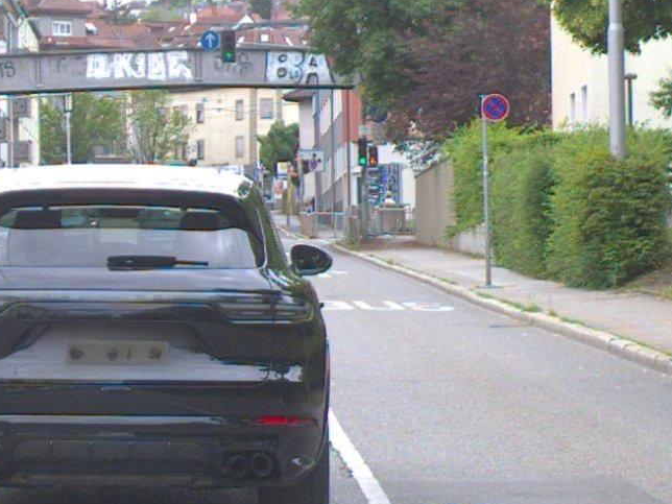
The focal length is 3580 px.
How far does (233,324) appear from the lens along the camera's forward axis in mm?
15197

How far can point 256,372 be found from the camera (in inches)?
598

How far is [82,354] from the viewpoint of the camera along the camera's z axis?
595 inches

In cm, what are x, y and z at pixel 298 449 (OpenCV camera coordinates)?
(-16, 84, 1530)

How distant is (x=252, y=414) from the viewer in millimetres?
15137

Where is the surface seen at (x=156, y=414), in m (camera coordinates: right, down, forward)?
(-0.76, 0.68, 15.04)

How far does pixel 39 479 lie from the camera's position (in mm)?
15174

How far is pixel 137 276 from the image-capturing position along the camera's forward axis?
597 inches

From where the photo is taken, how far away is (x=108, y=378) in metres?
15.0

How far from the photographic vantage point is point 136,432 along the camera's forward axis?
49.5ft

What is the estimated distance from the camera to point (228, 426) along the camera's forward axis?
15.1 m
